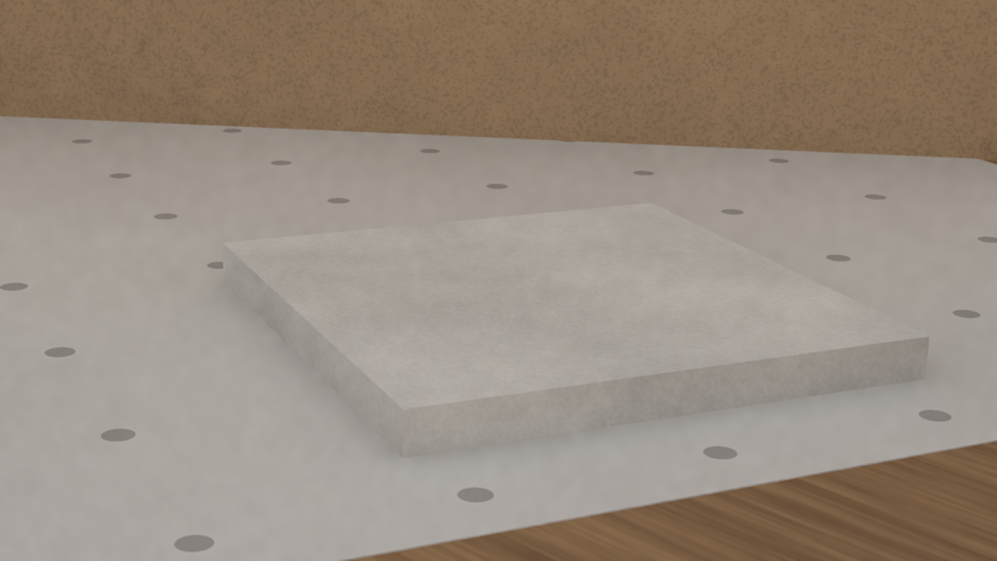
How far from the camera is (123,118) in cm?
48.5

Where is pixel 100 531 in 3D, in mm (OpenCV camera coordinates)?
(-53, 34, 234)

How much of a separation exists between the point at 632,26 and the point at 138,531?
26.6 cm

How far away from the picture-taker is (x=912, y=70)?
1.515 feet

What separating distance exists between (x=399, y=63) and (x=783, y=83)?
0.340 feet

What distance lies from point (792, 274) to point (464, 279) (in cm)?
6.3

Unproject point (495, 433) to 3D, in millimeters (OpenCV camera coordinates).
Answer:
(0, 23, 266)

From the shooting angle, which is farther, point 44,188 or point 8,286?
point 44,188

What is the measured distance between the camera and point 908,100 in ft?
1.523

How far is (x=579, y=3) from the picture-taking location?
18.29 inches

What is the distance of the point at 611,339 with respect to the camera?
29.1 centimetres

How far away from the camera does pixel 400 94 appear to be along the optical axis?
18.75 inches

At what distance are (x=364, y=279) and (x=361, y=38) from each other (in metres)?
0.166

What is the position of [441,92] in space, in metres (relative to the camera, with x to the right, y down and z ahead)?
(-0.016, -0.051, 0.475)

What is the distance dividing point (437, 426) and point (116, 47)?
253mm

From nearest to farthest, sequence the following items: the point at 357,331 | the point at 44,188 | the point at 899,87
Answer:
the point at 357,331
the point at 44,188
the point at 899,87

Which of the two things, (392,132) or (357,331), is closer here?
(357,331)

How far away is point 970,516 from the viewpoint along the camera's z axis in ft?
0.806

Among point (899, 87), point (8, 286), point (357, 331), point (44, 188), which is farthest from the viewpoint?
point (899, 87)

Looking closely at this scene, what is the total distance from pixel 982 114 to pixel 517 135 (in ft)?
0.408

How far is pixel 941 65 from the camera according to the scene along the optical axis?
46.1cm

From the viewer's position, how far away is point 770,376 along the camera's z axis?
28.5 centimetres

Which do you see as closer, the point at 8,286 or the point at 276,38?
the point at 8,286
